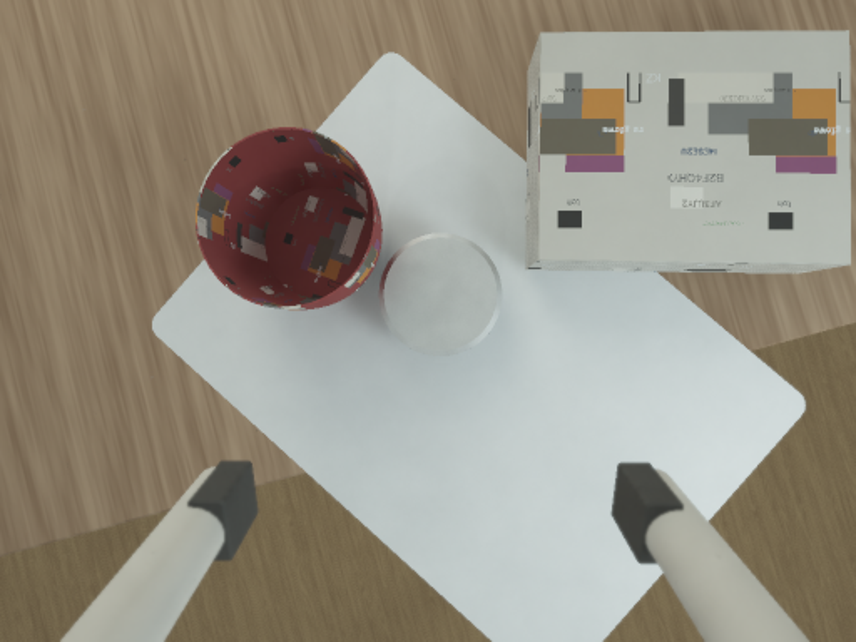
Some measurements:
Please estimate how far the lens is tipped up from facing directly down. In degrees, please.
2
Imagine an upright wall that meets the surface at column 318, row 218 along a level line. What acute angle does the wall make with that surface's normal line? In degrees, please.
0
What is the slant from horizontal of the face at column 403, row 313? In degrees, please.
0
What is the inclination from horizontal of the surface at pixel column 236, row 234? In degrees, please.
81
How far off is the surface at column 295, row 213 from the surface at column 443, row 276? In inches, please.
5.1
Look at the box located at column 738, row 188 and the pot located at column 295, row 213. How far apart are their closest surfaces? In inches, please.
4.0
